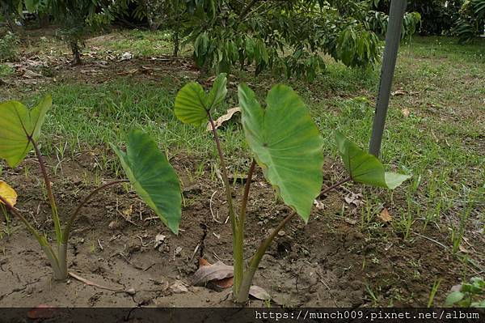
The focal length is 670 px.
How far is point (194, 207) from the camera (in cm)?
226.1
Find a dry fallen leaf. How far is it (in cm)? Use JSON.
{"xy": [213, 274], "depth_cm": 197.3}
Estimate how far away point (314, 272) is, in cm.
200.7
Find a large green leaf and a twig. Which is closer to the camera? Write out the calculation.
Large green leaf: pixel (285, 144), depth ≈ 166.7 cm
Twig: pixel (91, 282), depth ≈ 193.2 cm
Comparison: 166.7 < 193.2
Closer to the camera: large green leaf
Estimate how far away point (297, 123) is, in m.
1.68
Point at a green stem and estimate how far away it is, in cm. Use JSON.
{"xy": [231, 212], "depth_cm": 180.9}
